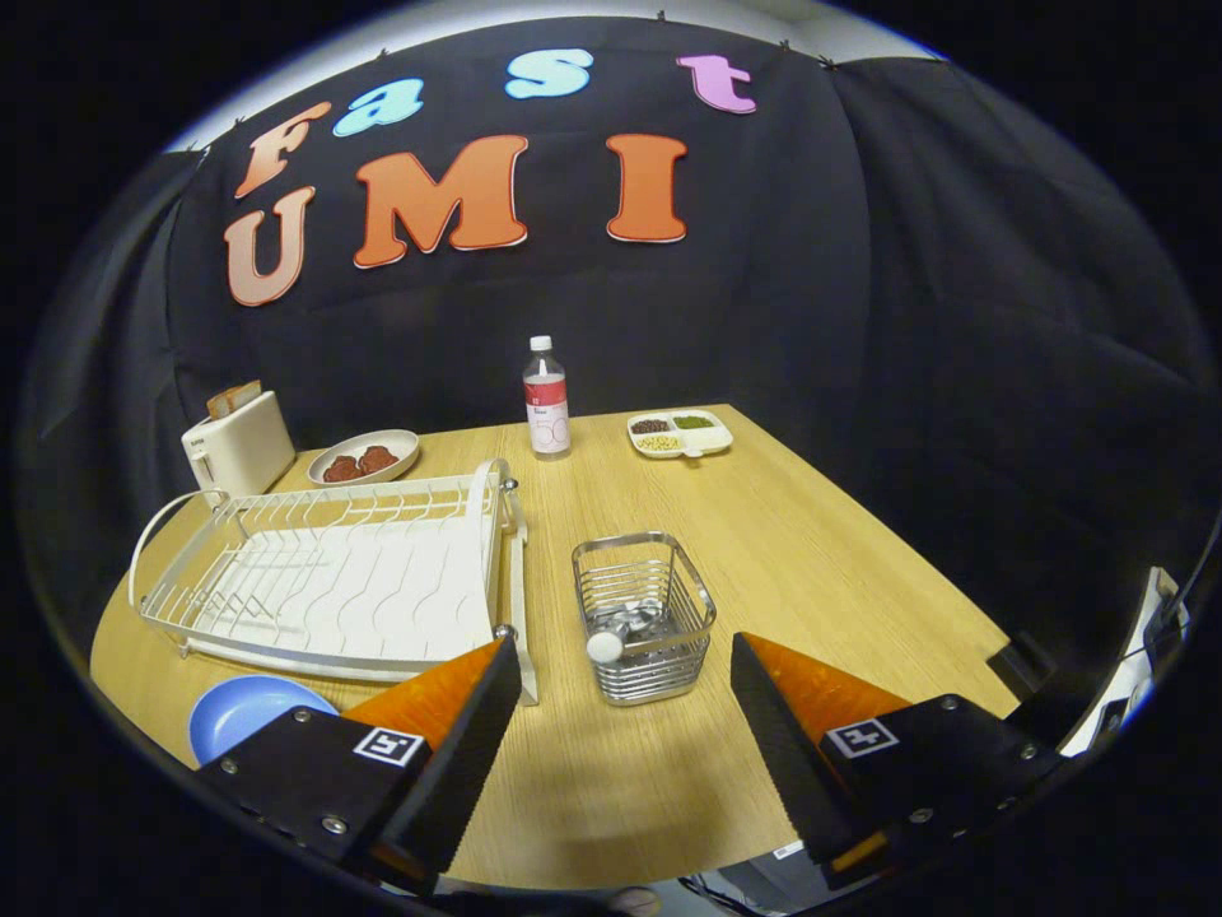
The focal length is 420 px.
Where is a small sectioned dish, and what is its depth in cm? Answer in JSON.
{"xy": [689, 441], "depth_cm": 57.1}
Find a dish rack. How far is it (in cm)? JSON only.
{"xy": [332, 583], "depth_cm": 32.2}
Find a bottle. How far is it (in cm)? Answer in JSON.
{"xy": [541, 377], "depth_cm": 50.4}
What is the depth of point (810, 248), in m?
0.67
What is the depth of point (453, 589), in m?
0.34
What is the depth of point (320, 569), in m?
0.34
